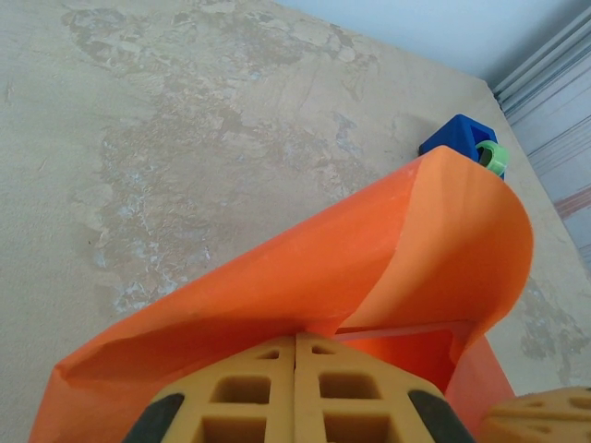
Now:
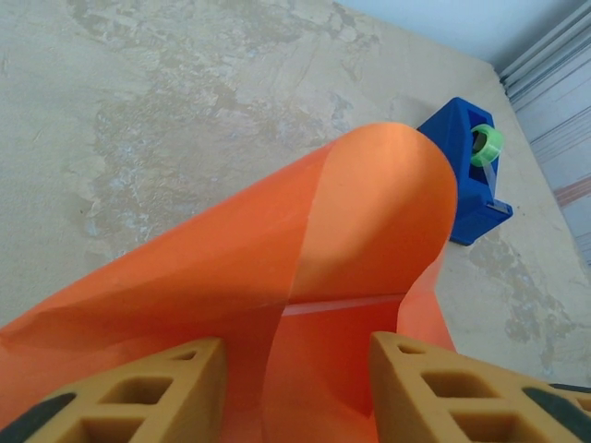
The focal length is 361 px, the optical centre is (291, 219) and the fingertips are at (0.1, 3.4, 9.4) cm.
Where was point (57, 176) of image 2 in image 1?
[64, 206]
